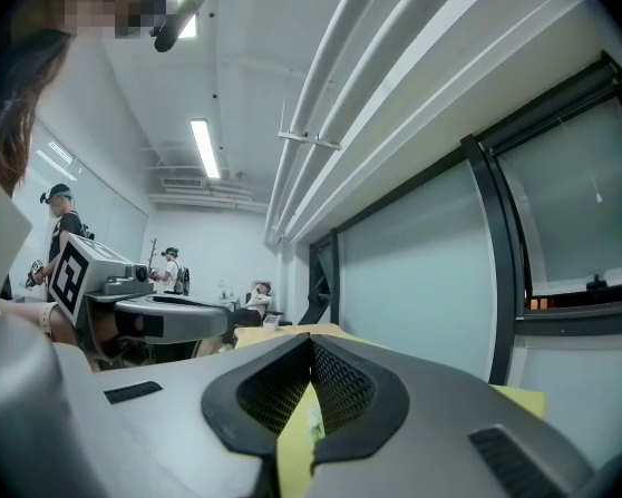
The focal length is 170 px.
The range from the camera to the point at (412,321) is 3 feet.
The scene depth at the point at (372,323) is 5 feet.
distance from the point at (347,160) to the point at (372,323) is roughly 5 feet
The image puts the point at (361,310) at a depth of 5 feet.
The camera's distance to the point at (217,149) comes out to 8 feet.
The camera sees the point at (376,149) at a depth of 3 feet.
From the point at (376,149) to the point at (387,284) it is 3 feet.
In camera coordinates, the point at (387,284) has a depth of 4 feet.
